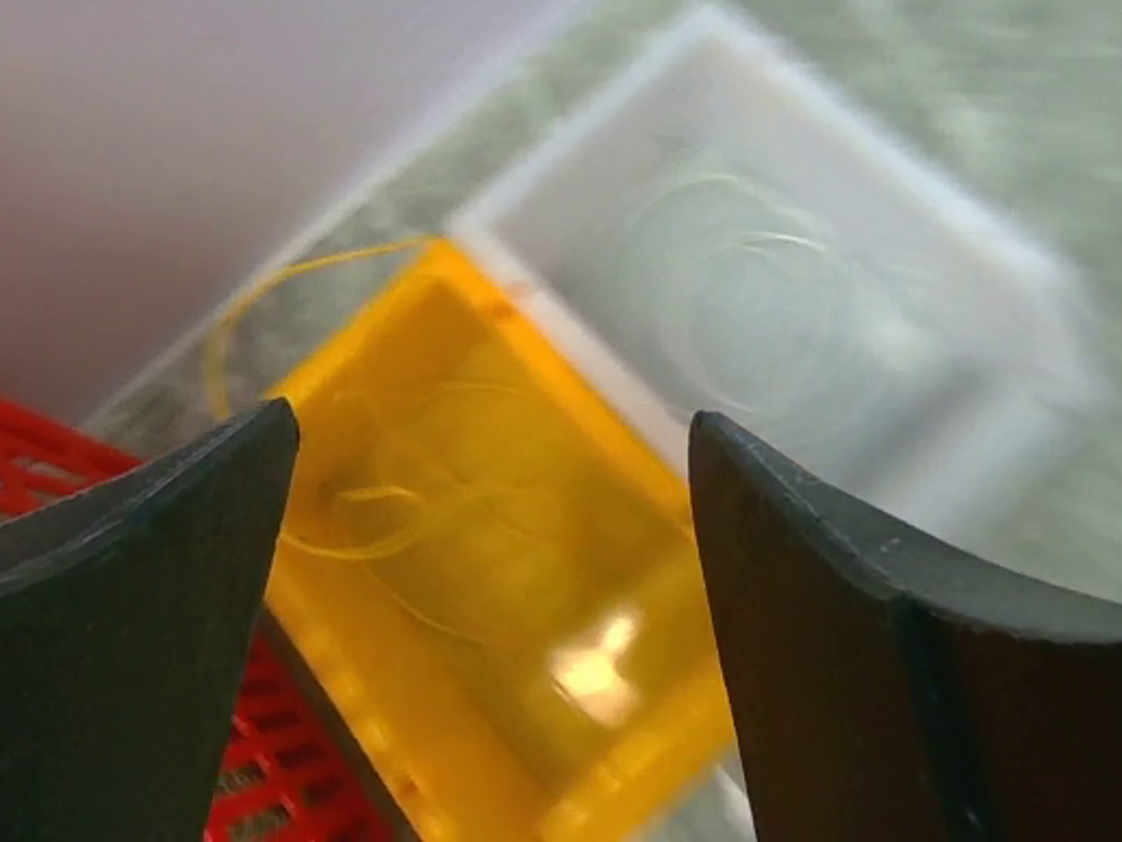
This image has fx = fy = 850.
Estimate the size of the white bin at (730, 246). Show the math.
Real size ≈ 19.9 cm
Opposite edges: (590, 102), (1007, 494)
Size in pixels = √((1007 − 590)² + (494 − 102)²) = 572 px
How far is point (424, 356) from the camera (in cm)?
31.9
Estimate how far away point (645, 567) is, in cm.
31.3
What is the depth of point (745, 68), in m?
0.285
